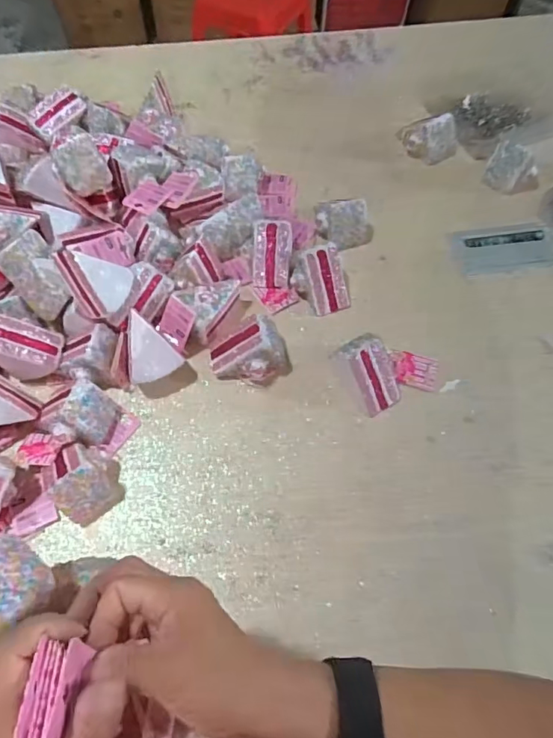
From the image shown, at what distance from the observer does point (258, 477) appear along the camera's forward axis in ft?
1.921

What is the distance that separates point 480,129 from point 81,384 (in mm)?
881

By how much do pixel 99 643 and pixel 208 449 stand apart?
13.18 inches

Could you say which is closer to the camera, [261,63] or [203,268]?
[203,268]

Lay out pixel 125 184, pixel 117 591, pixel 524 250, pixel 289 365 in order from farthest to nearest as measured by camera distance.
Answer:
pixel 524 250
pixel 125 184
pixel 289 365
pixel 117 591

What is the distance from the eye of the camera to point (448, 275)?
0.750m

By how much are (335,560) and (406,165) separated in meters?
0.699

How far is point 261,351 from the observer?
0.596 metres

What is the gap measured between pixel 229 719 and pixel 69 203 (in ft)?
2.088

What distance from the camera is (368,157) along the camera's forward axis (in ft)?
2.975

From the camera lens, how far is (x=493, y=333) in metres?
0.701

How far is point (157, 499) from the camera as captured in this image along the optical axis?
0.569 meters

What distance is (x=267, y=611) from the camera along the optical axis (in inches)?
20.49

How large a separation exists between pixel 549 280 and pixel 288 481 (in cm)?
50.4

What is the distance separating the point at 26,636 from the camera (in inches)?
9.65

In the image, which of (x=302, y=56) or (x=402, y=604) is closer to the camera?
(x=402, y=604)

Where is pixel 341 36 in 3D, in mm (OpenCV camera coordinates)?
(150, -777, 1132)

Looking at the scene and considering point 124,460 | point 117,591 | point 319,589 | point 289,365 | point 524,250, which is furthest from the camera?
point 524,250

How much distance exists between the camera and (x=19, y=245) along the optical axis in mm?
616

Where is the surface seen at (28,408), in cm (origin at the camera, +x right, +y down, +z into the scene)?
(-29.4, 4.7, 57.0)

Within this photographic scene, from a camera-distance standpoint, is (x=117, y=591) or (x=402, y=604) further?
(x=402, y=604)

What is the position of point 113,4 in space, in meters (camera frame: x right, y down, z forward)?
(-0.788, -1.766, 2.287)
